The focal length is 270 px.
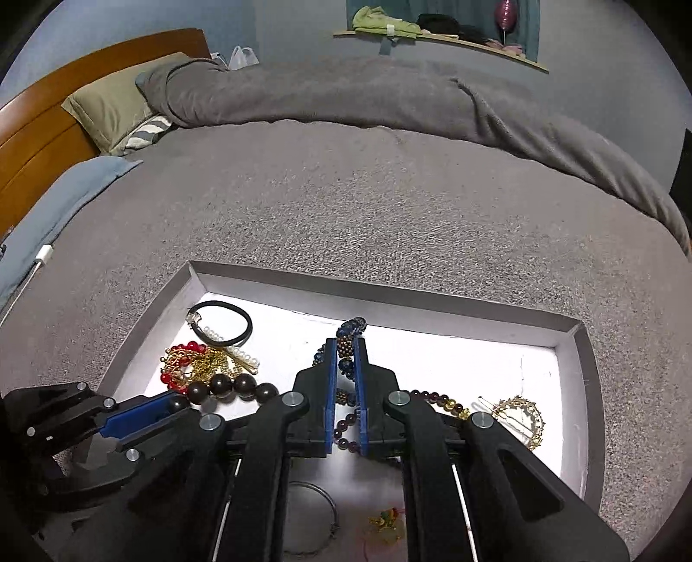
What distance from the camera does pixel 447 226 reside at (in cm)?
24.5

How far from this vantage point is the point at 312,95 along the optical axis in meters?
0.499

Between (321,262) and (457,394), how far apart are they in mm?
146

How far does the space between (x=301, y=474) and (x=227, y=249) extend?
0.207 metres

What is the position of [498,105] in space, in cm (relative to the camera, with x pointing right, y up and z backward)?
(31.3, 35.9, -37.6)

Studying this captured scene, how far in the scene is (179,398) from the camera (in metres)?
0.121

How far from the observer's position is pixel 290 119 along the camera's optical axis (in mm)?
526

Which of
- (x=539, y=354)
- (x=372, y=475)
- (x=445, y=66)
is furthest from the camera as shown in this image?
(x=445, y=66)

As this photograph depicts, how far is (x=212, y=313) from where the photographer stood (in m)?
0.191

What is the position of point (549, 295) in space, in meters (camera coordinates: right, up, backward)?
(0.179, -0.010, -0.179)

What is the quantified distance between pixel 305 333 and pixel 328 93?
1.827ft

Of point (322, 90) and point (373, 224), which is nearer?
point (373, 224)

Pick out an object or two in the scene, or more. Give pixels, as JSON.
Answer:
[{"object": "small blue-gold bead bracelet", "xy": [350, 325]}]

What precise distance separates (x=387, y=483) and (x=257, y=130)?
2.095ft

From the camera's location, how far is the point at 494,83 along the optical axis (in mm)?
646

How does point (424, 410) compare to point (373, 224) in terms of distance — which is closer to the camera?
point (424, 410)

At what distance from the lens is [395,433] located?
0.068 m

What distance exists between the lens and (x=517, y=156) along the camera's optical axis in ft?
1.282
